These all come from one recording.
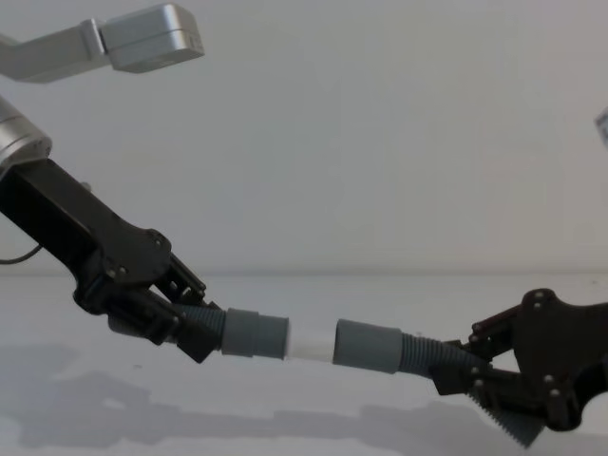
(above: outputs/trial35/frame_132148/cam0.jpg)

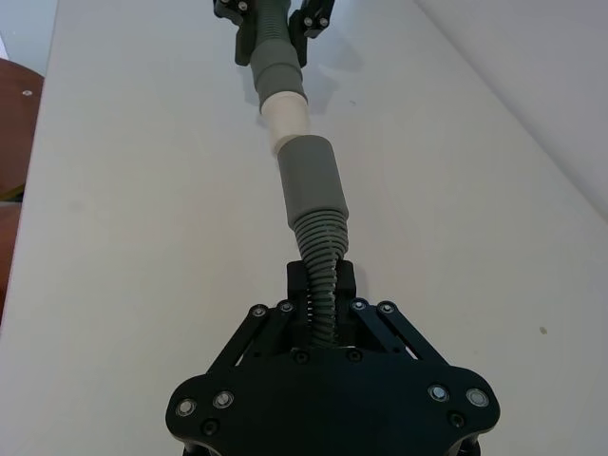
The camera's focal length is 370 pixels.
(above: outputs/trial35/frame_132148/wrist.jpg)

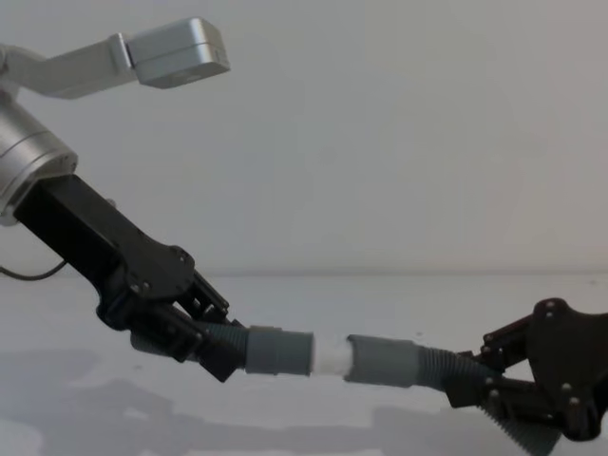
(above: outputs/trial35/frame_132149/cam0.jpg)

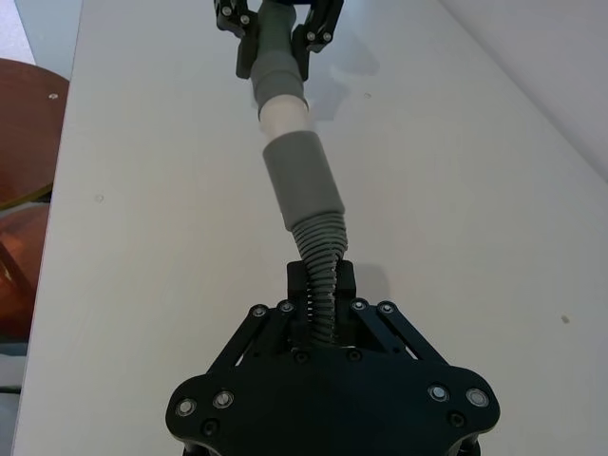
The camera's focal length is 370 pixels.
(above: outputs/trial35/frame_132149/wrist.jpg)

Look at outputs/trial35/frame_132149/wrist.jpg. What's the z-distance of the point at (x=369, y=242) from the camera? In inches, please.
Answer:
roughly 10.8 inches
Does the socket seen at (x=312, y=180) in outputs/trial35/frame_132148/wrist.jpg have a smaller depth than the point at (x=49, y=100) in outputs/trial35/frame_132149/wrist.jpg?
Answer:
yes
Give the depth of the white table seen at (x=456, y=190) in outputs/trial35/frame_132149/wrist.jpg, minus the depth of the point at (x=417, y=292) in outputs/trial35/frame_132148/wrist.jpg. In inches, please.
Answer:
2.6 inches
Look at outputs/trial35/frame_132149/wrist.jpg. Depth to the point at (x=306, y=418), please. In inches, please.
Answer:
roughly 3.9 inches
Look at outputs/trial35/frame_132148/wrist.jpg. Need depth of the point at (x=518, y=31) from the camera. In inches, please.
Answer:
roughly 18.0 inches
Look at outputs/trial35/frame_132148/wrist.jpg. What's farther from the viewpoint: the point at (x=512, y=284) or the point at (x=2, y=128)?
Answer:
the point at (x=2, y=128)
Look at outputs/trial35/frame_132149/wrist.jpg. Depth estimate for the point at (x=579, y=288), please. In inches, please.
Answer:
roughly 11.3 inches
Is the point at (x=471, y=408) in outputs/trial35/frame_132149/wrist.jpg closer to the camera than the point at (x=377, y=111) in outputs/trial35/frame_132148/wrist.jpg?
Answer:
yes
